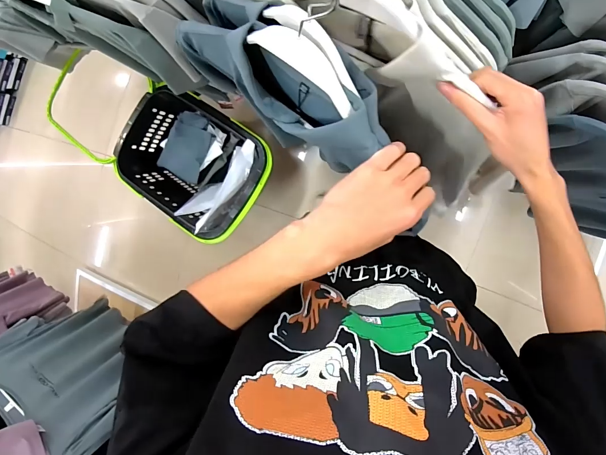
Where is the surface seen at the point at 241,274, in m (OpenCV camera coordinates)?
(-0.059, 0.044, 0.330)

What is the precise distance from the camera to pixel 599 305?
285mm

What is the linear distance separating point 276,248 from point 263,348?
9.3 centimetres

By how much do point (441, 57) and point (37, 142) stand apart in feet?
6.769

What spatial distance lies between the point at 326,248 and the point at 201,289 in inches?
5.22

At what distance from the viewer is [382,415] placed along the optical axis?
20.0 cm

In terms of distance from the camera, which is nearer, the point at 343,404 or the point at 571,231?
the point at 343,404

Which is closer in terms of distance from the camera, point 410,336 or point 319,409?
point 319,409

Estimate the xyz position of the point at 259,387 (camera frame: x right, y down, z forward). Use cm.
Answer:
(-3.6, 12.3, 25.3)

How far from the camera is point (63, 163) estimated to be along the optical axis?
1502 mm

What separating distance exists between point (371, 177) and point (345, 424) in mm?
220

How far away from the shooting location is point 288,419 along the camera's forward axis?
0.707 ft

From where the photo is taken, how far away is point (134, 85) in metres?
1.588

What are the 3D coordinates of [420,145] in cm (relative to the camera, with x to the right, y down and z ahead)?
(17.5, -12.8, 50.4)

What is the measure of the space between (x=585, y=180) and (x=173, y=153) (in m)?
1.220

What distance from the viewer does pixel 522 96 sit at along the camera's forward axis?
0.863ft

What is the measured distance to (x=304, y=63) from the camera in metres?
0.299

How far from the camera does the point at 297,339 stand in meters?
0.335

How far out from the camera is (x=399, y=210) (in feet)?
1.081

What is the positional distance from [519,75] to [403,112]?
27.0 centimetres
